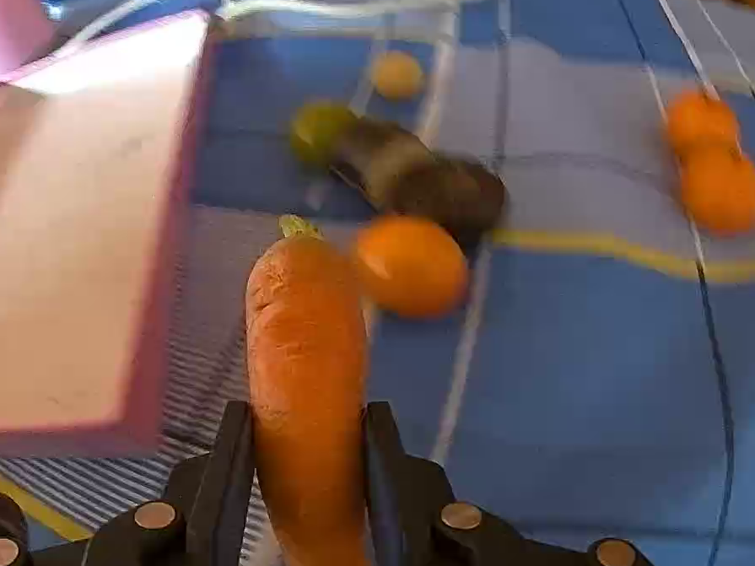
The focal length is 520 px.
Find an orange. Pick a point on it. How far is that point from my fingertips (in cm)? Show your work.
Where the fingertips would meet: pixel (309, 418), depth: about 12.9 cm
Orange: pixel (411, 266), depth: about 16.4 cm
Ahead = object depth - fingertip depth = 16.4 - 12.9 = 3.5 cm
Right of the fingertips: about 3.3 cm
Down from the fingertips: about -4.0 cm
Distance = sqrt(ahead^2 + right^2 + down^2) = sqrt(3.5^2 + 3.3^2 + (-4.0)^2) = 6.3 cm
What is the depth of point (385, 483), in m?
0.089
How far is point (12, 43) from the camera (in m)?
0.384
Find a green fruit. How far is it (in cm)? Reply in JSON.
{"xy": [322, 131], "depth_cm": 22.1}
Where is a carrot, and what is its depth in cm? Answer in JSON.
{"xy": [310, 364], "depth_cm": 10.8}
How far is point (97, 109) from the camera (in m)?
0.323
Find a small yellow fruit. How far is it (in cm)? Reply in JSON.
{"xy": [396, 73], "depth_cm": 25.5}
